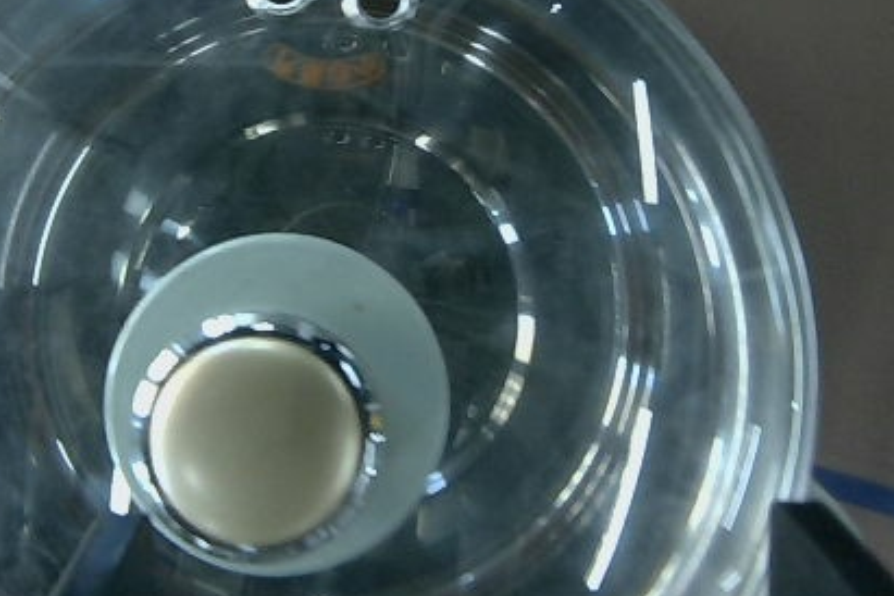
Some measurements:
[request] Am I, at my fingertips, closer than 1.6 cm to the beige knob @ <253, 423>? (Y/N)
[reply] N
